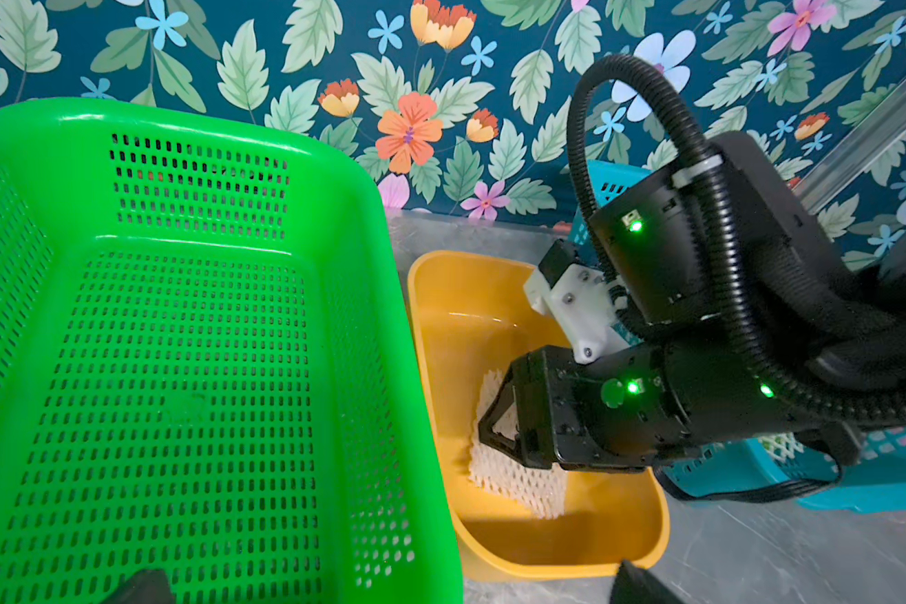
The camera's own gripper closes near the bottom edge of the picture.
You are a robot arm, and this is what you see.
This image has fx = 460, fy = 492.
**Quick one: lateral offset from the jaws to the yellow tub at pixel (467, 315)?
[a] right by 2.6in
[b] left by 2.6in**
a

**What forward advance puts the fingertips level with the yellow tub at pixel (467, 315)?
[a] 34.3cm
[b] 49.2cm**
a

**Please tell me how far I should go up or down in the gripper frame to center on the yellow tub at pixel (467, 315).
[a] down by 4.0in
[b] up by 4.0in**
a

